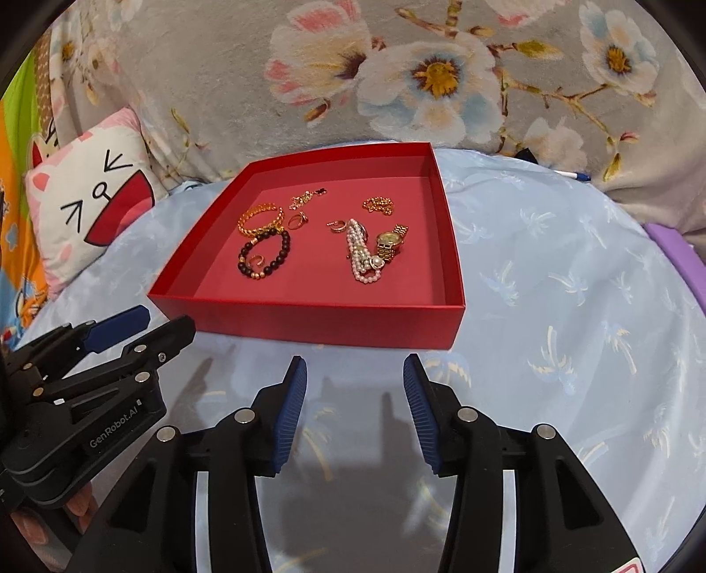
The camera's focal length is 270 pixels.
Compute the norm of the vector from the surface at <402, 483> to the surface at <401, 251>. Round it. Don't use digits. Nineteen centimetres
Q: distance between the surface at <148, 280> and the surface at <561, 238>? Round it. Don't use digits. Fifty centimetres
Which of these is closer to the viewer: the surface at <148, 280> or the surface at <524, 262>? The surface at <524, 262>
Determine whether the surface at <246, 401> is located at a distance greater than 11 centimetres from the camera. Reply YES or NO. YES
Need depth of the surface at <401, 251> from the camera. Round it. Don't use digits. Twenty-four centimetres
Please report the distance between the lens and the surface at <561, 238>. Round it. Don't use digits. Twenty-three centimetres
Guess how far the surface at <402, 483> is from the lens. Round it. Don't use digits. Twelve centimetres
